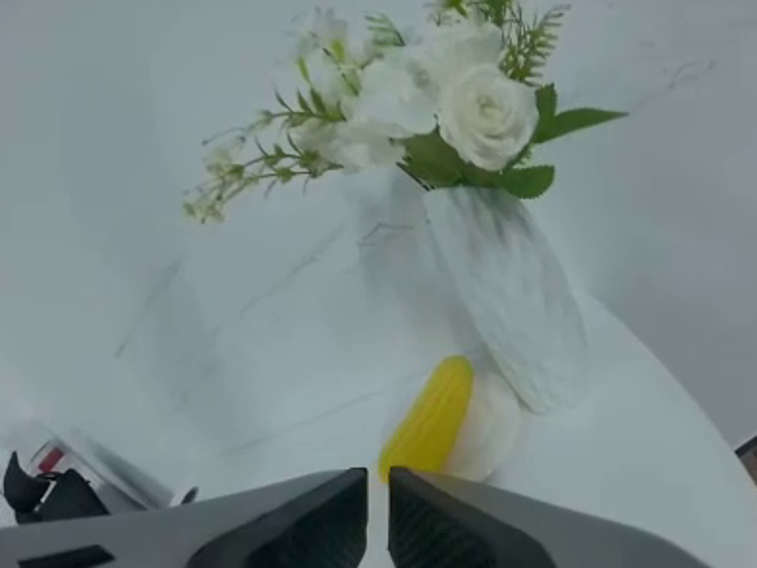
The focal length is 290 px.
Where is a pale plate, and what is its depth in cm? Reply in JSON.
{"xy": [506, 435], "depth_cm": 24.7}
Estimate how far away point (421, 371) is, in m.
0.40
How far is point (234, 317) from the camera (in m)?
0.39
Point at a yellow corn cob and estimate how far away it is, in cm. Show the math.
Pixel: (429, 414)
Endpoints: (407, 409), (456, 441)
Span in pixels = √((456 − 407)² + (441 − 409)²) = 59 px
Actual span ≈ 5.7 cm
Distance = focal length × actual span / span in pixels = 290 × 5.7 / 59 = 28.0 cm
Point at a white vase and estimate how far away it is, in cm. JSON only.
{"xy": [510, 298], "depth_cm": 17.1}
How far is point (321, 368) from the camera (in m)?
0.42
